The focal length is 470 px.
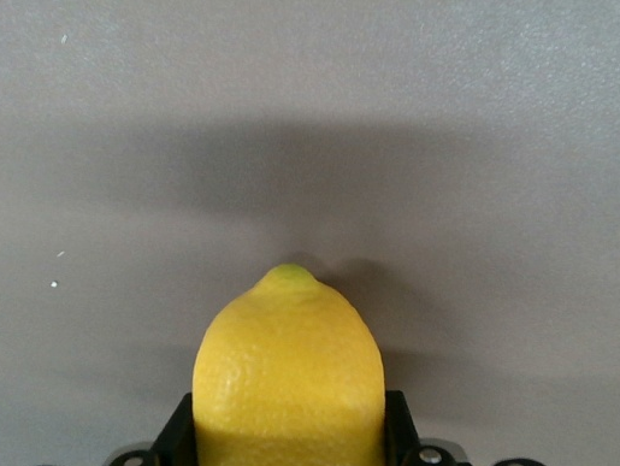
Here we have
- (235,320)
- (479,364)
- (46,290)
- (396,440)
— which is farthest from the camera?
(46,290)

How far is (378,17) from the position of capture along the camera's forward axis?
0.478 ft

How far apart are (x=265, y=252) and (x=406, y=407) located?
7.4cm

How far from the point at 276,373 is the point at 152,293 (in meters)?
0.081

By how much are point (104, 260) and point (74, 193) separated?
2.9 cm

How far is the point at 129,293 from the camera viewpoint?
19.3cm

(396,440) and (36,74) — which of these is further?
(36,74)

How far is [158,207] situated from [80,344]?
7.8cm

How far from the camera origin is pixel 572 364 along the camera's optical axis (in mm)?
158

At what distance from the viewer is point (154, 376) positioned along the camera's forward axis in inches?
7.91

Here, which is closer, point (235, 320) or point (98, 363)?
point (235, 320)

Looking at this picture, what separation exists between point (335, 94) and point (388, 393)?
10.0 cm

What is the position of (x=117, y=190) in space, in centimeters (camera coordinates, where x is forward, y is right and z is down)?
(18.3, -7.4, -1.6)

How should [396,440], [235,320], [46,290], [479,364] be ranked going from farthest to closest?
[46,290] > [479,364] > [235,320] > [396,440]

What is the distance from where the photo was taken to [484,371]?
0.166m

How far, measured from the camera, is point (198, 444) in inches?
5.41

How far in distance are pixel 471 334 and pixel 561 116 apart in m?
0.078

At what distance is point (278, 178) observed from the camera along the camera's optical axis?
0.166 m

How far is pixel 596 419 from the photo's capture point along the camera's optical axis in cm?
16.1

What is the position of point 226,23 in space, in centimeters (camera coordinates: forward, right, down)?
(15.7, -2.8, -7.0)

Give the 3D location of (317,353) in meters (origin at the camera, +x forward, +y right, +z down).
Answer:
(0.136, 0.002, 0.035)

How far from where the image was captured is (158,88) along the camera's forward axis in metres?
0.168

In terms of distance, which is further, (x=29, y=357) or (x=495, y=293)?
(x=29, y=357)
